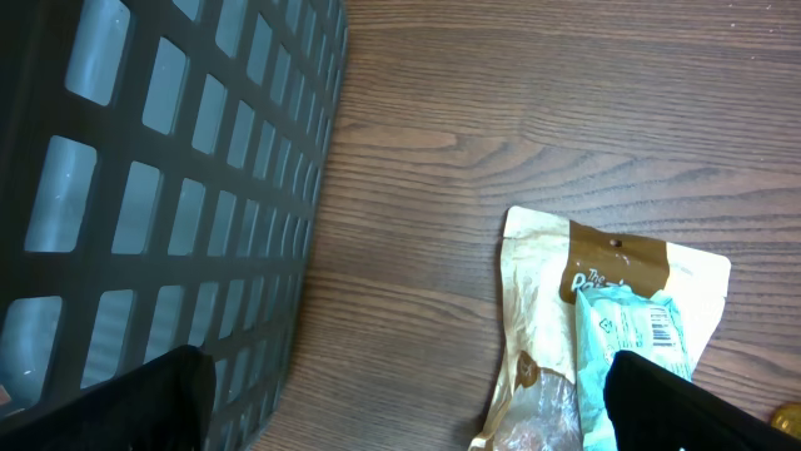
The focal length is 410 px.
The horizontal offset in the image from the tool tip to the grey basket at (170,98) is 7 cm to the left.
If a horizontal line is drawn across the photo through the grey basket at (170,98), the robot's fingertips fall below it.
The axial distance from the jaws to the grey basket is 5 cm.
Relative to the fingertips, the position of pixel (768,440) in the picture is lower.
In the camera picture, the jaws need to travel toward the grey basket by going up.
